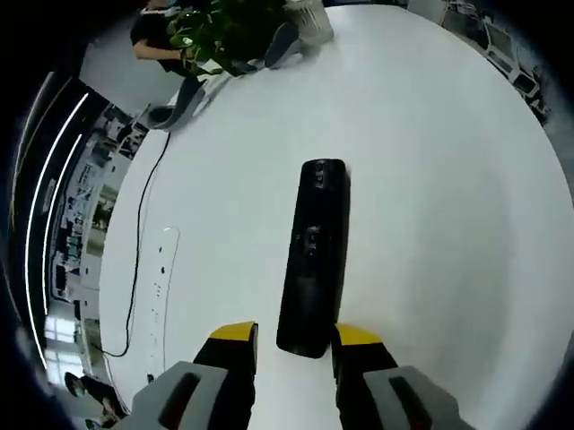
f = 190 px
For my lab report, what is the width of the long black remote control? 0.042 meters
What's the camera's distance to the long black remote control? 0.130 meters
